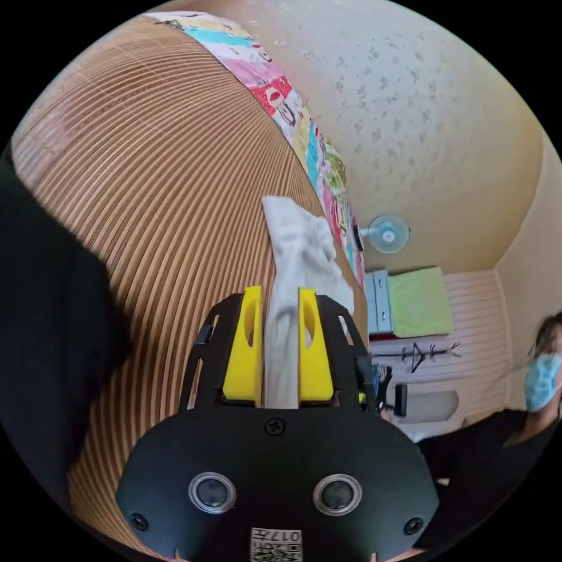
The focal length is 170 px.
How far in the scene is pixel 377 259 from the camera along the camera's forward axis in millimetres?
1871

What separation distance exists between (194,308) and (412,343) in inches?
99.59

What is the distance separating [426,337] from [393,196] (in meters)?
1.794

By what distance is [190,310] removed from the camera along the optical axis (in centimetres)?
12.0

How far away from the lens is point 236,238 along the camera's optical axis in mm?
177

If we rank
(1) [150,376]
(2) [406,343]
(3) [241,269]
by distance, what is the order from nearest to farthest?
(1) [150,376]
(3) [241,269]
(2) [406,343]

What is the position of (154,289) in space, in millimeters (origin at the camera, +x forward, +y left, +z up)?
(98, 85, -5)

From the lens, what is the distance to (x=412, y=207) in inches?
44.95

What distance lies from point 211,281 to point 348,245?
939 mm

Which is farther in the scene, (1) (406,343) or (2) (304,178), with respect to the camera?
(1) (406,343)

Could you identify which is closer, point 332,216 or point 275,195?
point 275,195

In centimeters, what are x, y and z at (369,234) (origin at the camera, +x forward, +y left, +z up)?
(124.6, -69.3, 37.3)

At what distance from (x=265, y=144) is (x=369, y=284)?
84.21 inches

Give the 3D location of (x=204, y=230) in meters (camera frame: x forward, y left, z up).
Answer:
(0.142, 0.067, 0.045)

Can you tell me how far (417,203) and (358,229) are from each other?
58.9 centimetres

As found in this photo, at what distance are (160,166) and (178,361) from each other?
6.00 inches

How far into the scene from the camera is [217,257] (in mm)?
153

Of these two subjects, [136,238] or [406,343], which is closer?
[136,238]

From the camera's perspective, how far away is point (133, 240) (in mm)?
87

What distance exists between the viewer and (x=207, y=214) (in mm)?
146

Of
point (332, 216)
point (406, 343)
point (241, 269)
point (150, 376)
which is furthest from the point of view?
point (406, 343)

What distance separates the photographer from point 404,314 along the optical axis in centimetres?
179.7

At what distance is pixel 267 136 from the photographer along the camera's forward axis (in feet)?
0.872
